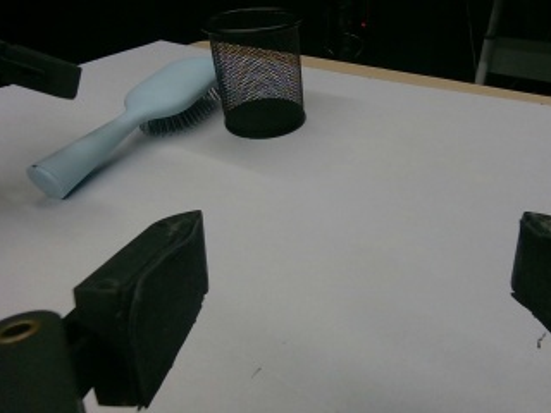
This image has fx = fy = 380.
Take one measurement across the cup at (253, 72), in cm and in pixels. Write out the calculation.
Actual size ~ 7.4 cm
Endpoints: (218, 75), (301, 70)
Apparent size = sqrt((301 - 218)**2 + (75 - 70)**2) = 83 px
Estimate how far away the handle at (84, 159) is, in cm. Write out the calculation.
Actual size ~ 7.9 cm
Endpoints: (38, 186), (125, 137)
Apparent size = sqrt((125 - 38)**2 + (186 - 137)**2) = 100 px
Depth = focal length * actual size / apparent size = 380 * 7.9 / 100 = 30.0 cm
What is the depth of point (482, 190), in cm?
28.4
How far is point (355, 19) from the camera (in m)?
1.805
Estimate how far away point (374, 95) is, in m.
0.432
